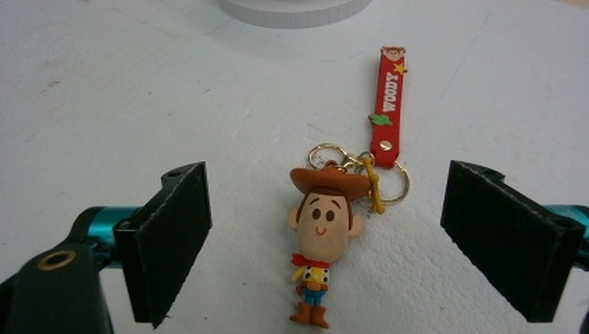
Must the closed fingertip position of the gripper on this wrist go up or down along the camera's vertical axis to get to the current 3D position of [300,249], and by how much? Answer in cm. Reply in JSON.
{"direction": "down", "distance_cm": 3.1}

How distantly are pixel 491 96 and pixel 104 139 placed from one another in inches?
10.48

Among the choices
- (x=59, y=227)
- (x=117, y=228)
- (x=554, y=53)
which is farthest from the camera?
(x=554, y=53)

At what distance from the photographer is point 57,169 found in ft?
0.612

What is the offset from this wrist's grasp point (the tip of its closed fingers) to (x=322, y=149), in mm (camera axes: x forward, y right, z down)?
(75, 9, -17)

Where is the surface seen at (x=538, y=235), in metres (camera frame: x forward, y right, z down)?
(0.066, 0.054, 0.015)

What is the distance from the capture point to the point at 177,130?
0.664 feet

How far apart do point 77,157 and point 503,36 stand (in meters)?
0.337

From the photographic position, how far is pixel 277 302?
13.7 cm

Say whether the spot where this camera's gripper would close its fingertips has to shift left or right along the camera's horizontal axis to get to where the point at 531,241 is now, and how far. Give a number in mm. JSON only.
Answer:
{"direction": "right", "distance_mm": 45}

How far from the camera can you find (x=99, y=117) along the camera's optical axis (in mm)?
212

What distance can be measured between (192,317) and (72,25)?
1.004ft

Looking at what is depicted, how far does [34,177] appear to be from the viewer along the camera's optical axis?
0.602ft

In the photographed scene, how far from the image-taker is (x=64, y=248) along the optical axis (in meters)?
0.061

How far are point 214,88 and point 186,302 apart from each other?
150 millimetres

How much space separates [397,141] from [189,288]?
139 mm

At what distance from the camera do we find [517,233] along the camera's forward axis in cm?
7.1

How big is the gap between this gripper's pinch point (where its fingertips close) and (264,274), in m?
0.060

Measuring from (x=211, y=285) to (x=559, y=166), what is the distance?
0.203m

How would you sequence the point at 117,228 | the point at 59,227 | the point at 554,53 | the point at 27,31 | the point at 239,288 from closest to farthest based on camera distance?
the point at 117,228 < the point at 239,288 < the point at 59,227 < the point at 554,53 < the point at 27,31

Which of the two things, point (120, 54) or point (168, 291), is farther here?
point (120, 54)

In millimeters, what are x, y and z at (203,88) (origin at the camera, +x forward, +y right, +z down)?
(227, -68, -59)

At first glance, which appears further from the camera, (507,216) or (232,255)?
(232,255)

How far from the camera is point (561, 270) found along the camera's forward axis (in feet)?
0.209

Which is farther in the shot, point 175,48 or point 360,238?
point 175,48

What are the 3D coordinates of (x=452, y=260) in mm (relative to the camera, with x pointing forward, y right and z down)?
(145, 76, 45)

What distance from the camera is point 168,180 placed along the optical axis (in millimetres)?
86
